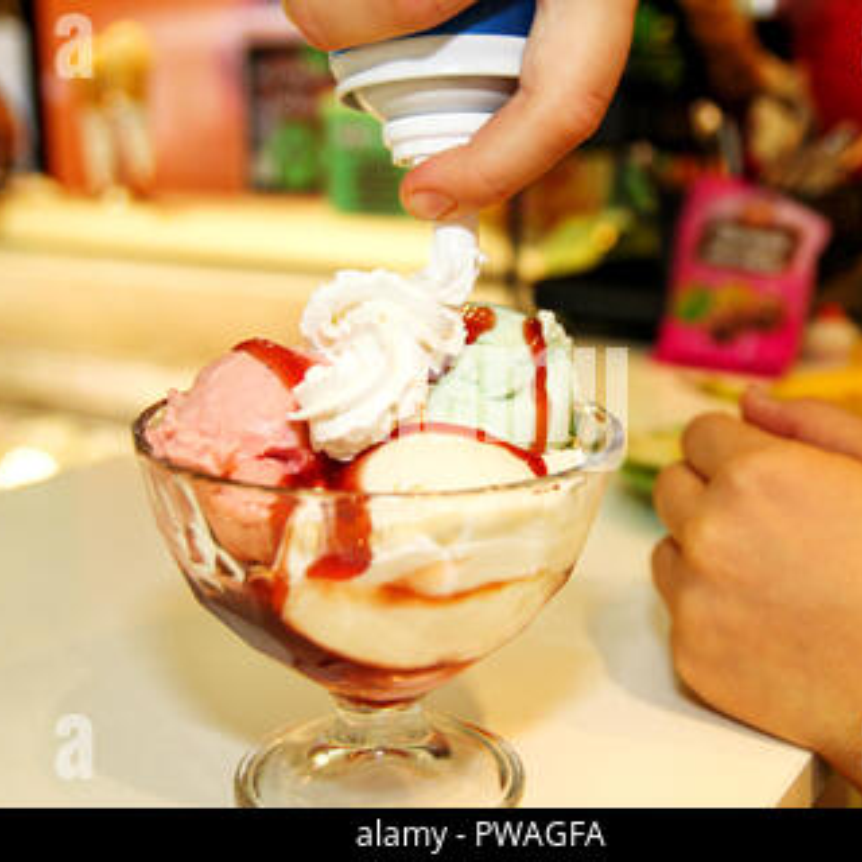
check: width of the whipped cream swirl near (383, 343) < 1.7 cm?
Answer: no
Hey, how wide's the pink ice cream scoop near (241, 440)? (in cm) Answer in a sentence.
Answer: The width of the pink ice cream scoop near (241, 440) is 5.3 cm.
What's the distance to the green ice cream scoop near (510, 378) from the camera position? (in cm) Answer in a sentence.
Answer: From where the picture was taken, the green ice cream scoop near (510, 378) is about 44.1 cm away.
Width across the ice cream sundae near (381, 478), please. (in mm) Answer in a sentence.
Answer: Measured across, the ice cream sundae near (381, 478) comes to 104 mm.
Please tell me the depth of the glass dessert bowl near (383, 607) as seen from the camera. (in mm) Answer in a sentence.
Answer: The glass dessert bowl near (383, 607) sits 388 mm from the camera.
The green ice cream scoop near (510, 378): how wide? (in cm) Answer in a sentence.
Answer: The width across the green ice cream scoop near (510, 378) works out to 4.4 cm.
